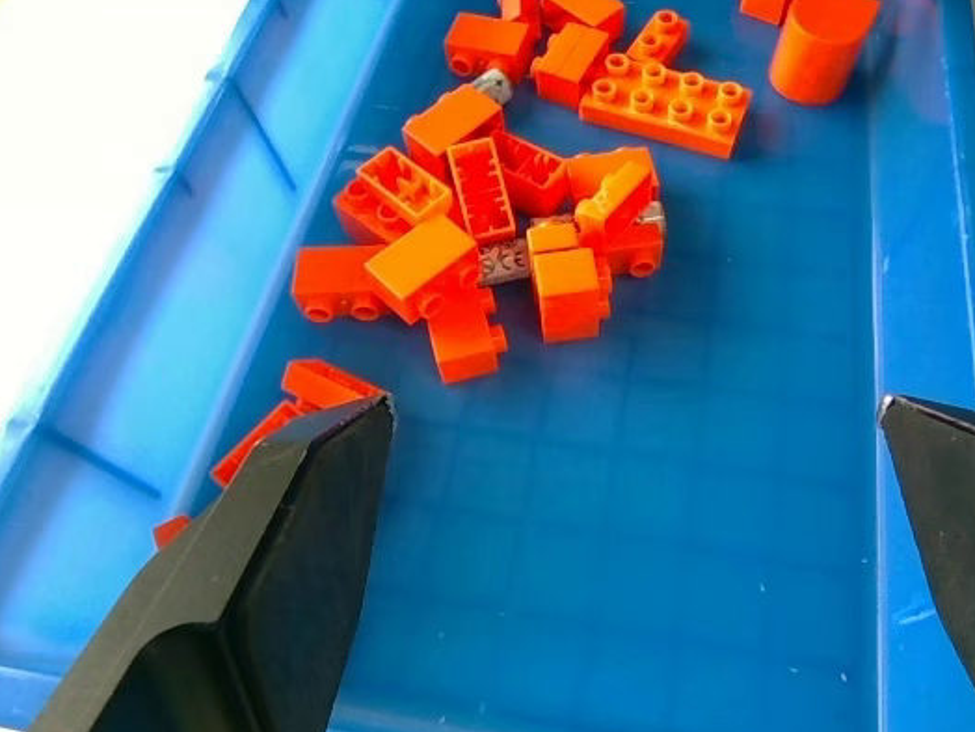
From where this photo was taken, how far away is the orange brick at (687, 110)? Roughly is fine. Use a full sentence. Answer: From where the picture was taken, the orange brick at (687, 110) is about 10 in away.
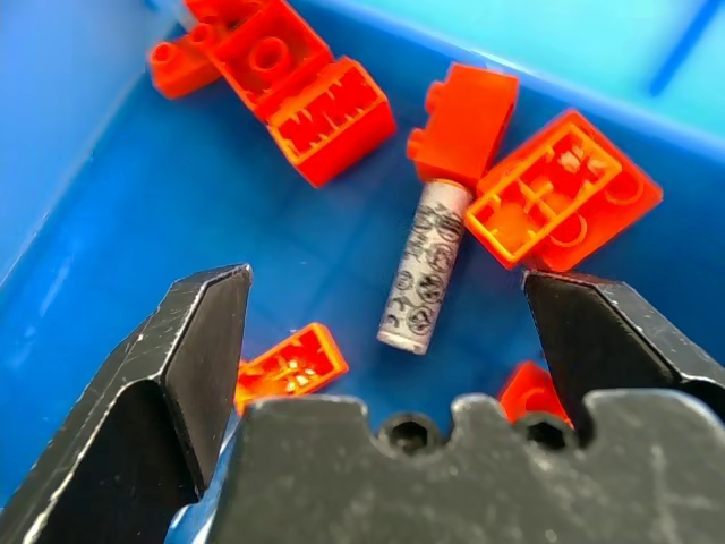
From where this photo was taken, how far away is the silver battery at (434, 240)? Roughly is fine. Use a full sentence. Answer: From where the picture was taken, the silver battery at (434, 240) is about 5 in away.
